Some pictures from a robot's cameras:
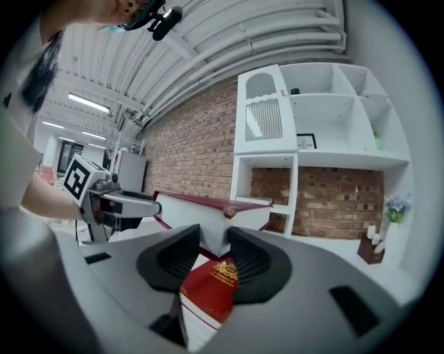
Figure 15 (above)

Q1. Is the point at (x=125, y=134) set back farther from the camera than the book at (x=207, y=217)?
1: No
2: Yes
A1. 2

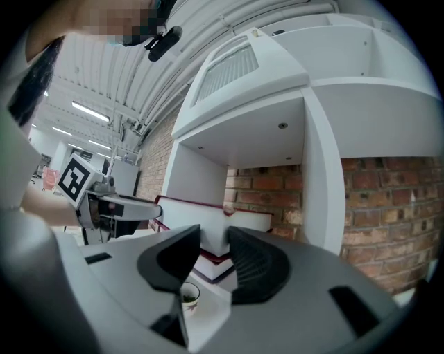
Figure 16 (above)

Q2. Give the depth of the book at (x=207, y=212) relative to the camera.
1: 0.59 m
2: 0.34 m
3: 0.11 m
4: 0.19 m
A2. 3

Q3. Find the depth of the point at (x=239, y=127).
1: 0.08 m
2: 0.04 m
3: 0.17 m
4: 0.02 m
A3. 3

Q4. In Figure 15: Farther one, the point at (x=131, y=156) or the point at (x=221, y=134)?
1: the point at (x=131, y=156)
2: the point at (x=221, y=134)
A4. 1

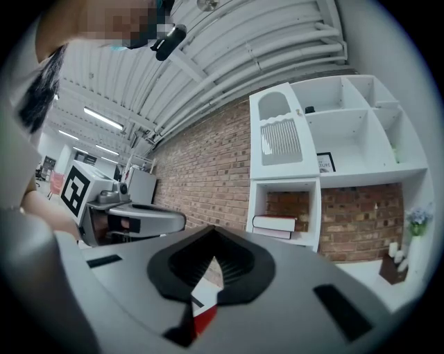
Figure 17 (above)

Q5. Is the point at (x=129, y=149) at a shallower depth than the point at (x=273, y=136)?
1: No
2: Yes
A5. 1

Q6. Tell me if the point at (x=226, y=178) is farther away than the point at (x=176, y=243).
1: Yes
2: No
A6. 1

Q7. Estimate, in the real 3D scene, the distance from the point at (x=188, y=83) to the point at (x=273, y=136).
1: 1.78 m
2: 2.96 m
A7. 1

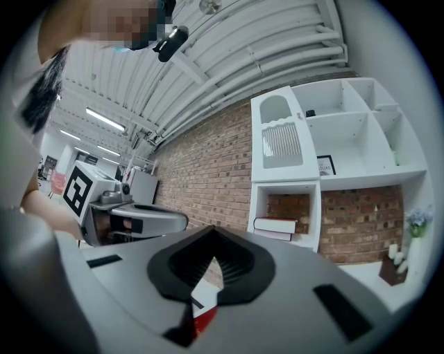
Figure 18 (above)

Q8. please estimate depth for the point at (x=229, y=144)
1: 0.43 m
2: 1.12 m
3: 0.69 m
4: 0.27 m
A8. 2

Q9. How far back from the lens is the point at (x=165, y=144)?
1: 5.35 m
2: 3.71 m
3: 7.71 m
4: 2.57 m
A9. 4

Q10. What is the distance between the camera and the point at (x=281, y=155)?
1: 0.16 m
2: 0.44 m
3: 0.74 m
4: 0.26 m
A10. 2

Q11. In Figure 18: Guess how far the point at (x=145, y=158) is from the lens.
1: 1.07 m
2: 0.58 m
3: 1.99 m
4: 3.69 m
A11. 4

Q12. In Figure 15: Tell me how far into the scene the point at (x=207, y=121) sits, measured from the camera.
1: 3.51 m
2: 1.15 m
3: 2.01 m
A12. 2

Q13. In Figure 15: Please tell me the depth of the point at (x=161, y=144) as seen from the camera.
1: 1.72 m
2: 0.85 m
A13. 1

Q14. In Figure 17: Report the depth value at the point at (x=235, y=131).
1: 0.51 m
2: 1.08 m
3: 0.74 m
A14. 2

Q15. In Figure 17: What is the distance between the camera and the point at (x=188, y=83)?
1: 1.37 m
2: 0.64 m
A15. 1

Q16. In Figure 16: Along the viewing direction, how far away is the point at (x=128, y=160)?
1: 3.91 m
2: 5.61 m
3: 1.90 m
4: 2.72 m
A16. 3

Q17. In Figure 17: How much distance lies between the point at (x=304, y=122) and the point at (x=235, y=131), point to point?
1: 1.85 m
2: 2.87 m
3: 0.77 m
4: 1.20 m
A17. 3

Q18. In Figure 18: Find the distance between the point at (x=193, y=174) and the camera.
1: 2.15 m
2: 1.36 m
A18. 2

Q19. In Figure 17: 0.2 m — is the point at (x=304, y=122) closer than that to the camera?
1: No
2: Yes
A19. 1

